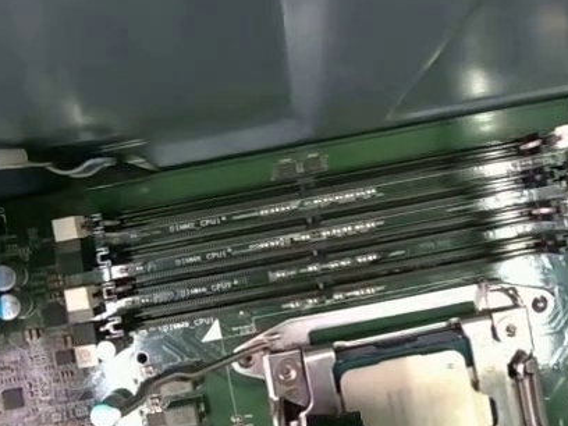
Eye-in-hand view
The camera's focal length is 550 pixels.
Question: What's the camera depth reading for the cover at (514, 368)? Roughly is fine.
Answer: Approximately 166 millimetres

Question: What's the camera depth reading for the cpu at (416, 411)? Roughly is fine.
Answer: Approximately 164 millimetres

Question: What's the camera depth reading for the spot at (159, 251)? Roughly is fine.
Answer: Approximately 173 millimetres

Question: What's the camera depth reading for the spot at (9, 178)? Roughly is fine.
Answer: Approximately 153 millimetres

